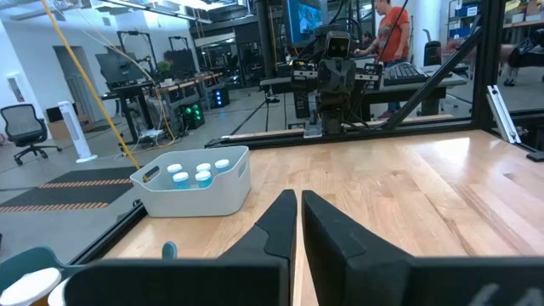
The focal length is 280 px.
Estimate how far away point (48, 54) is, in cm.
482.2
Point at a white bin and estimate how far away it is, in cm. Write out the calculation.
Position in the image: (216, 200)
Opposite edges: (134, 188), (249, 179)
Apparent size = sqrt((249 - 134)**2 + (188 - 179)**2) = 115 px
True size ~ 19.8 cm
Distance = focal length * true size / apparent size = 280 * 19.8 / 115 = 48.2 cm
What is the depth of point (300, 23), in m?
1.168
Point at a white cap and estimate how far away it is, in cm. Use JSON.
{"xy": [31, 288], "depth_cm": 25.6}
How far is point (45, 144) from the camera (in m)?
4.729
